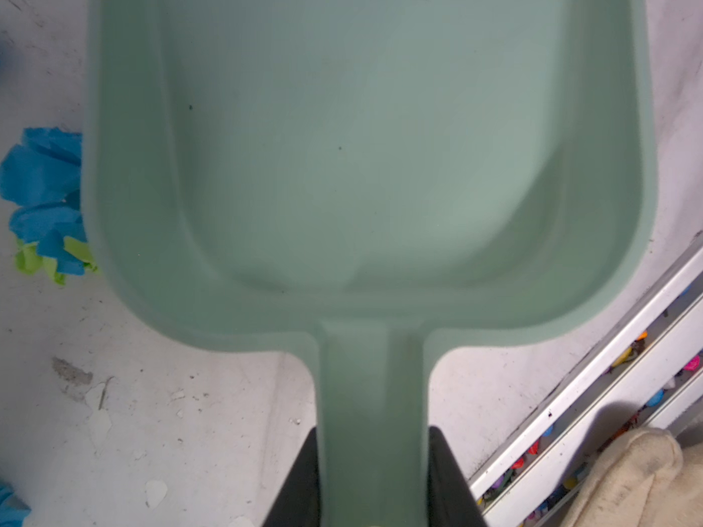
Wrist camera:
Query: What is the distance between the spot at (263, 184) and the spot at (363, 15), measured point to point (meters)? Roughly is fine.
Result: 0.06
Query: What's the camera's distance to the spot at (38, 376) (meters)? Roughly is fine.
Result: 0.17
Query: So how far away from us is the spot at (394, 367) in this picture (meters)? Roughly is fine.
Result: 0.08
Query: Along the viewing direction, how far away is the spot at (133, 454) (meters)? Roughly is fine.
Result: 0.18
